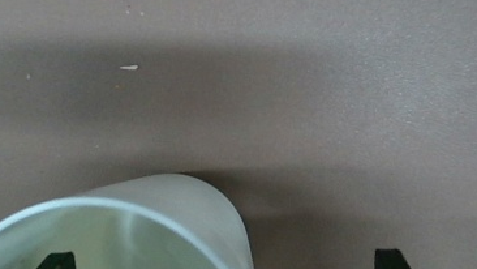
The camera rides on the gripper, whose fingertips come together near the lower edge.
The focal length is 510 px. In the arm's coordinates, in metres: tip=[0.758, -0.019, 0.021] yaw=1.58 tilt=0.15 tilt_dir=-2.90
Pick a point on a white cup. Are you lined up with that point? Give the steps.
White cup: pixel (158, 244)
Spot straight below the gripper: (231, 237)
Gap right in the image ≈ -0.027 m
Gap up in the image ≈ -0.003 m
Image right, in the arm's axes = (cos(yaw), sin(yaw)) = (cos(1.58), sin(1.58)) = (-0.009, 1.000)
Image up, in the arm's axes = (-sin(yaw), cos(yaw)) = (-1.000, -0.009)
Move = gap right * image right + gap up * image up = -0.027 * (-0.009, 1.000) + (-0.003) * (-1.000, -0.009) = (0.003, -0.027) m
Target = tip + move = (0.758, -0.019) + (0.003, -0.027) = (0.761, -0.046) m
Length of the move = sqrt(0.003^2 + (-0.027)^2) = 0.027 m
Lined up (within 0.02 m)? 0.027 >= 0.02, so no
